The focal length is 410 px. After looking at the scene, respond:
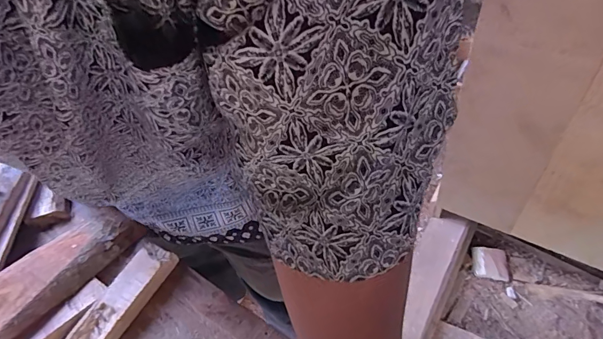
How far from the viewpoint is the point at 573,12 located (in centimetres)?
70.5

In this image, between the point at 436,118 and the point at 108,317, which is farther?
the point at 108,317

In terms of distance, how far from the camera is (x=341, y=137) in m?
0.17

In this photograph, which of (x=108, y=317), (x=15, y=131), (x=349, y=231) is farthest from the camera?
(x=108, y=317)

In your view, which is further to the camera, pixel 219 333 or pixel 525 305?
pixel 525 305

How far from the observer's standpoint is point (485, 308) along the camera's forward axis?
116.4 centimetres

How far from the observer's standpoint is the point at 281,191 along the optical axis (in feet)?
0.68

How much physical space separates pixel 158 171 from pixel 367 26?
22.6cm

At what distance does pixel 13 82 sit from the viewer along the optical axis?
207 mm

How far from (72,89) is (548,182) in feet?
3.33

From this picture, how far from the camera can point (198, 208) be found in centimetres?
50.1

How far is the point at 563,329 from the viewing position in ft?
3.69

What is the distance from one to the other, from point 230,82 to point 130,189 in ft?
0.81

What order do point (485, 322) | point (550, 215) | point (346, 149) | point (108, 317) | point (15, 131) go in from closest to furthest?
1. point (346, 149)
2. point (15, 131)
3. point (108, 317)
4. point (550, 215)
5. point (485, 322)

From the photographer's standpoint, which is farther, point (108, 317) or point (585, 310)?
point (585, 310)

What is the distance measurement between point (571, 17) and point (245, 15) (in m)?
0.76

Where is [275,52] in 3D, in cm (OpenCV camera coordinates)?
(-0.9, -4.0, 14.2)

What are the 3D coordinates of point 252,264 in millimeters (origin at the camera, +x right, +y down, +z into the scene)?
(-73, 142, 607)

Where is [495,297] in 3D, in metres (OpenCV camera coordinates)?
(0.548, 0.361, 1.172)

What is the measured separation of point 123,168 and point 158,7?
202 mm

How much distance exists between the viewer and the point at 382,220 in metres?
0.19

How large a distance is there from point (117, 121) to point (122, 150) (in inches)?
1.89

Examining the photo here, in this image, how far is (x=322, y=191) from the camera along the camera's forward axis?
191mm
